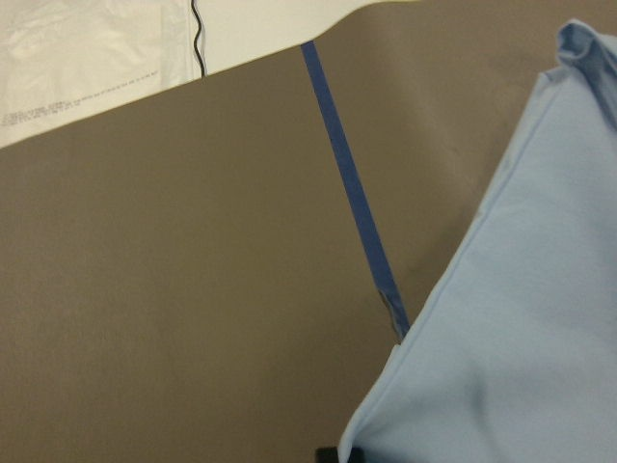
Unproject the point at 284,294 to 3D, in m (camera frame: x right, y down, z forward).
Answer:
(-0.013, 0.033, 0.246)

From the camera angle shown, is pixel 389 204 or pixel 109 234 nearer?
pixel 389 204

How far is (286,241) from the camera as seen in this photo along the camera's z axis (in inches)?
10.27

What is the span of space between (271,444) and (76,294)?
0.155 metres

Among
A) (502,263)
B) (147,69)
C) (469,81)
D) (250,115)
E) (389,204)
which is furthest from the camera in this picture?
(147,69)

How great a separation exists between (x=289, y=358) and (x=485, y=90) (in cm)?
20.0

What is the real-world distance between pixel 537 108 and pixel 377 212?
11.0 cm

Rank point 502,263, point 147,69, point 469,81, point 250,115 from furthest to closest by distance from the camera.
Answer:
1. point 147,69
2. point 250,115
3. point 469,81
4. point 502,263

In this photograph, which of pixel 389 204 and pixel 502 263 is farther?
pixel 389 204

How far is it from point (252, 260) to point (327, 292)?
0.050m

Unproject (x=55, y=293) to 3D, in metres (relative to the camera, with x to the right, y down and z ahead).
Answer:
(-0.159, 0.037, 0.282)

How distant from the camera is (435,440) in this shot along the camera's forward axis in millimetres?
189

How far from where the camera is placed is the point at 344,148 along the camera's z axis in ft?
0.924

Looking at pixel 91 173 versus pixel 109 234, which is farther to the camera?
pixel 91 173

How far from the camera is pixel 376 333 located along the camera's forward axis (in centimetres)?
22.5

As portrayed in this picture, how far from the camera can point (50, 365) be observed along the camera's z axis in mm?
259

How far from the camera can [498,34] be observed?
29.7 cm

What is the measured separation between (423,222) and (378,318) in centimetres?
6.0

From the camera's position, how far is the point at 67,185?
32.2 cm

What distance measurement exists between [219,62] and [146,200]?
273 mm

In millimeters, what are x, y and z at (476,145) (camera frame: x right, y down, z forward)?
(98, -52, 261)

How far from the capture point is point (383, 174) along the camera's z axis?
267 mm

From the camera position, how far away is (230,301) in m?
0.252
